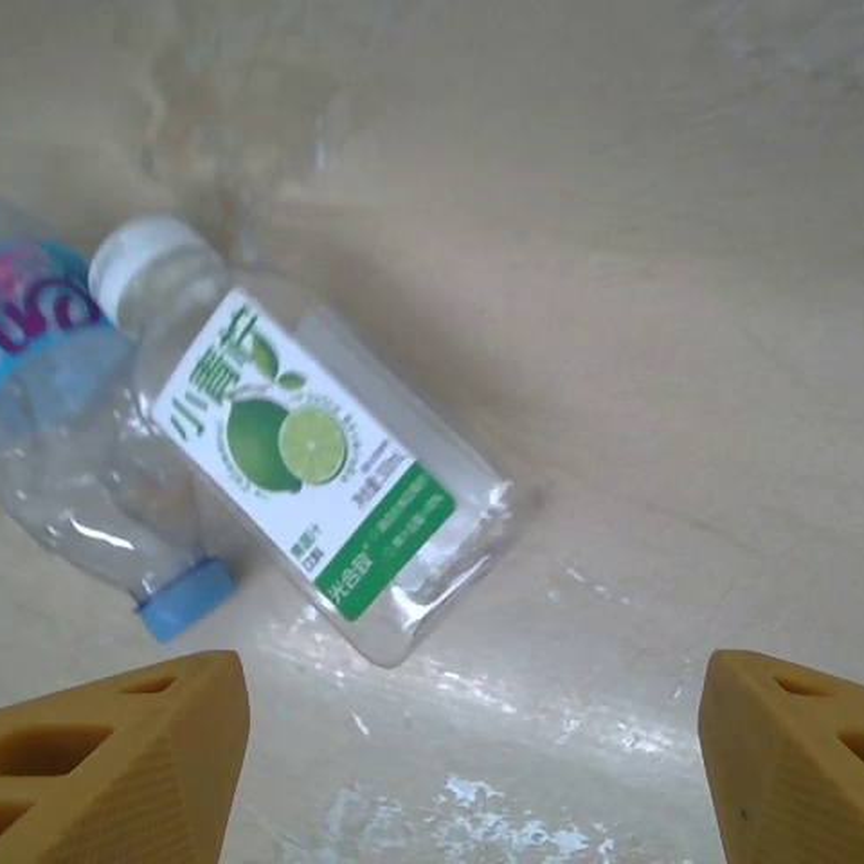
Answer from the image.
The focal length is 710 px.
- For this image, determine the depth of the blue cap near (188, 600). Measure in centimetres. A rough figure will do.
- The depth is 24 cm.
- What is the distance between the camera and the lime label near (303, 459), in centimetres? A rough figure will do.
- That's 21 cm.
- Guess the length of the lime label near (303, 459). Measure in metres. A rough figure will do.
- Maybe 0.09 m.
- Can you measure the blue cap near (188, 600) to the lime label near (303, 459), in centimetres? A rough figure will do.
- I'd say 8 cm.
